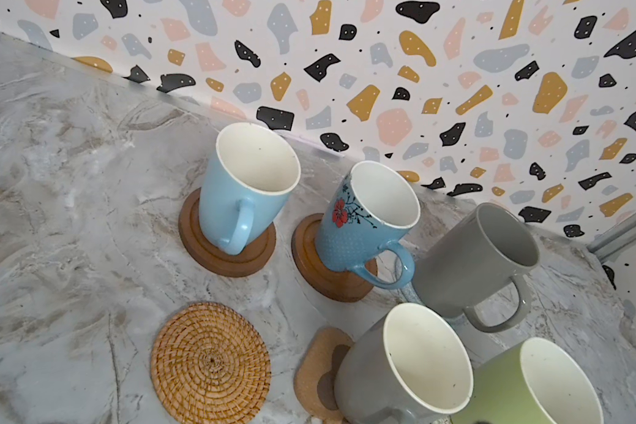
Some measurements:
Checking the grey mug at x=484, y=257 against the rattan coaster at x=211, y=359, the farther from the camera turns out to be the grey mug.
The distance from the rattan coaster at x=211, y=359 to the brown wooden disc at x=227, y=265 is 9.0 cm.
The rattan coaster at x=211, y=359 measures 10.5 cm across.
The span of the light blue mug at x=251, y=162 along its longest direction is 11.8 cm.
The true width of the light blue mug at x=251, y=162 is 7.3 cm.
